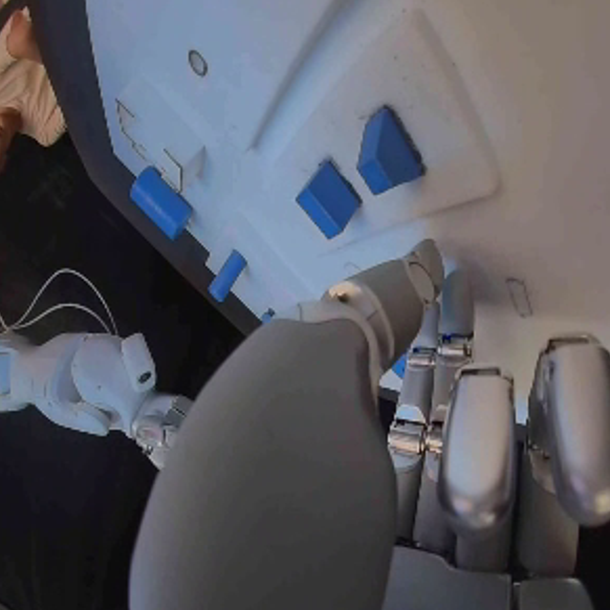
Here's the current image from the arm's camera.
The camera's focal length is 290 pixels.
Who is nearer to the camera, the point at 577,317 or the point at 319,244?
The point at 577,317
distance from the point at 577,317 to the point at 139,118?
About 276 millimetres
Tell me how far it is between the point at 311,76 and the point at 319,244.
About 82 millimetres
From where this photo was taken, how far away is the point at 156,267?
About 667 millimetres
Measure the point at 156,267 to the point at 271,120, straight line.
About 639 millimetres
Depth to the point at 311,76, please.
About 99 millimetres
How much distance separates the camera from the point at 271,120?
About 131 millimetres
